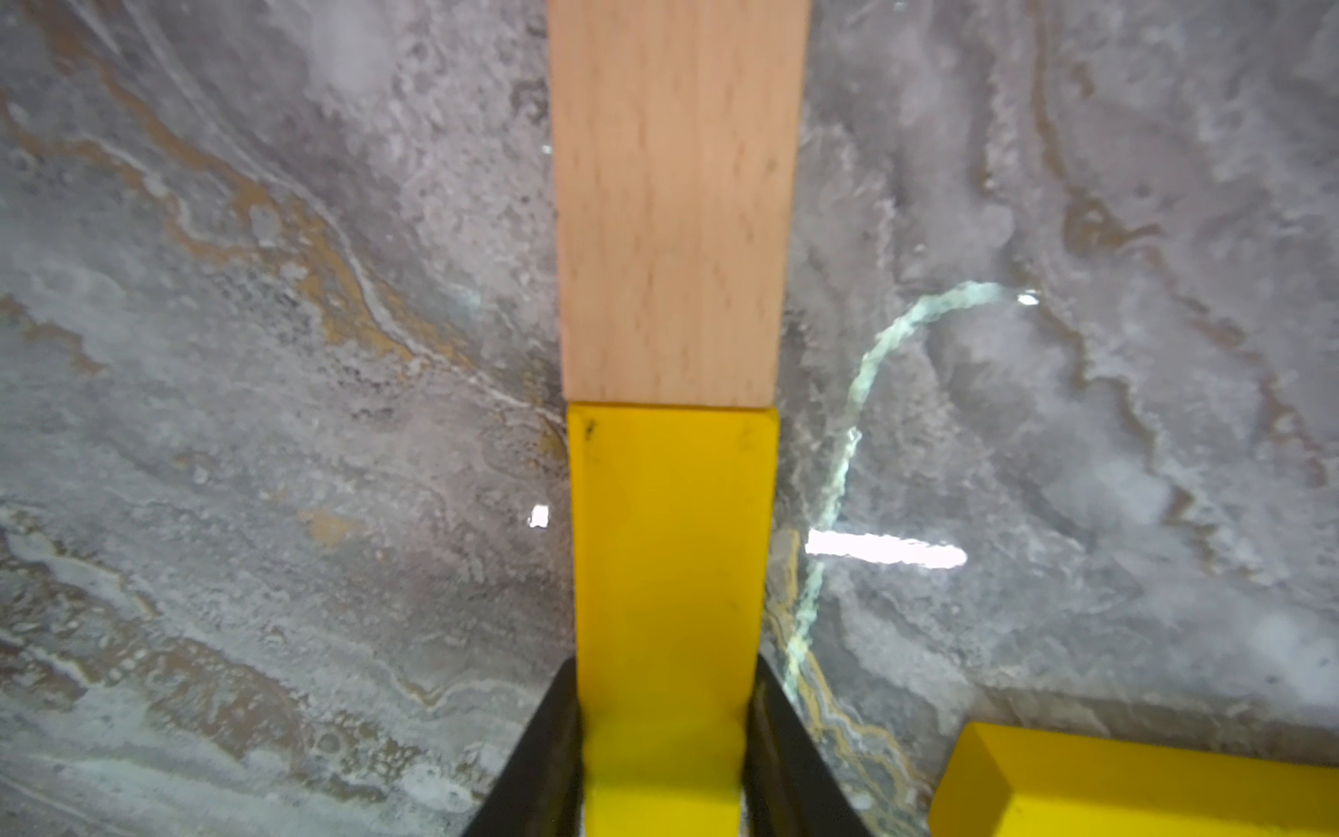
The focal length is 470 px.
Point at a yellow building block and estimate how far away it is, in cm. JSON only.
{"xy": [671, 469], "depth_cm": 6.6}
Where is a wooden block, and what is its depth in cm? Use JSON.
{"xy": [676, 79], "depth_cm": 5.3}
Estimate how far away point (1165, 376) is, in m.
0.076
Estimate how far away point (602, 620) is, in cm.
7.4
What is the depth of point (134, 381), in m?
0.081
